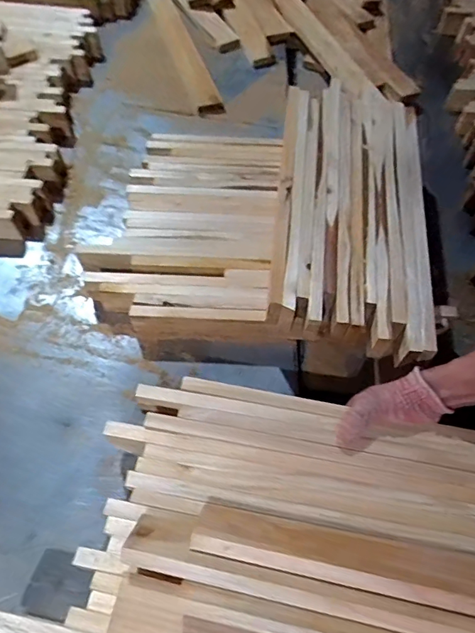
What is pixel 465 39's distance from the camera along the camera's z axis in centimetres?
113.3

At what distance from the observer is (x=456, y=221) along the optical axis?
0.94m

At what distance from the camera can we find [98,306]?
2.491 feet

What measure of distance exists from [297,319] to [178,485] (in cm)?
28.5

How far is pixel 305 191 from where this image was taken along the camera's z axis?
82.6 centimetres

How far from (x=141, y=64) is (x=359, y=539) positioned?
1048 mm

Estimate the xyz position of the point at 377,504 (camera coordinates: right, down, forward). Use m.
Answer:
(0.163, 0.219, 0.542)

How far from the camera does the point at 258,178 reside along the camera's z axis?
2.749ft

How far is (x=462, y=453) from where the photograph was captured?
1.881 ft

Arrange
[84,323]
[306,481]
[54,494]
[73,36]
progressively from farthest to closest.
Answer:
[73,36] > [84,323] > [54,494] > [306,481]

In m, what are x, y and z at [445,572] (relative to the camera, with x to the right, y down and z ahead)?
(0.213, 0.262, 0.477)

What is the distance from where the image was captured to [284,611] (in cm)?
44.7

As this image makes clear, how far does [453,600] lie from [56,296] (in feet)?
2.23

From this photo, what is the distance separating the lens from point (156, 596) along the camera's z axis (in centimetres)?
47.6

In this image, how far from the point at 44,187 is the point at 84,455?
0.50 metres

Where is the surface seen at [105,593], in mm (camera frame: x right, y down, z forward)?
(-140, 294, 495)

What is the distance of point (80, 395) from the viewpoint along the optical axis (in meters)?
0.68

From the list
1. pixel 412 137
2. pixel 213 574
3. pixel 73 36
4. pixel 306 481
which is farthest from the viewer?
pixel 73 36

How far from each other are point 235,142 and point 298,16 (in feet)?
1.81

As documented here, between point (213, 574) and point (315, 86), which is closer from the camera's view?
point (213, 574)

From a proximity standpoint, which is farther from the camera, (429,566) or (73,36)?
(73,36)

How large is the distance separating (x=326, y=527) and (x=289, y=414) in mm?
138

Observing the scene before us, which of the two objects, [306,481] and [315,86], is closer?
[306,481]
